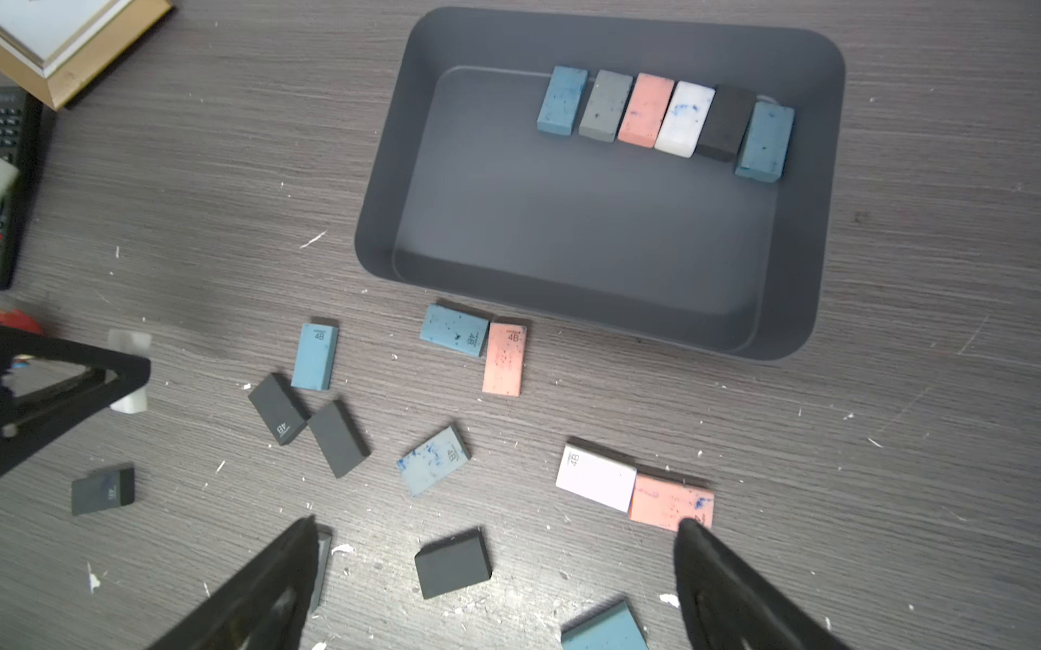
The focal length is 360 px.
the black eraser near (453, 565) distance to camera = 22.9 cm.
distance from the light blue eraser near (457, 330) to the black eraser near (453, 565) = 13.9 cm.
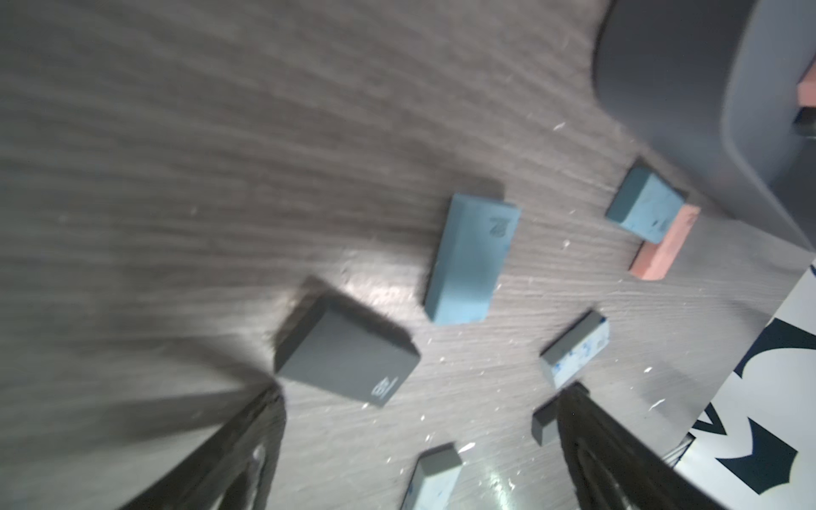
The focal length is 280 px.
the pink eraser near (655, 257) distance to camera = 16.2 cm.
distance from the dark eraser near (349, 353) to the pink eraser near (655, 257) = 17.5 cm.
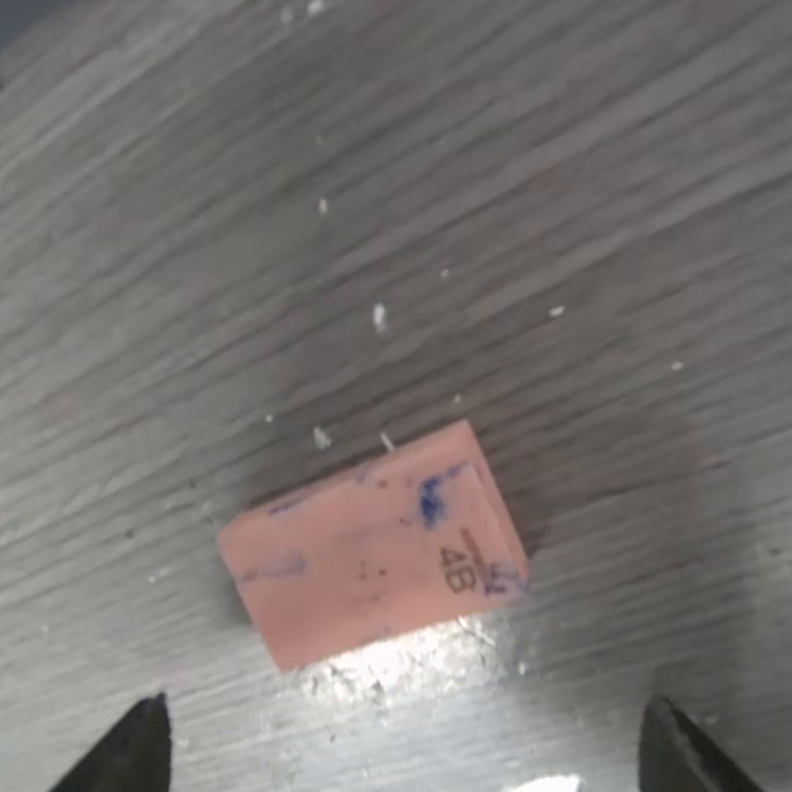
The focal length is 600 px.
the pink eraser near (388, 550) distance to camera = 9.0 cm.
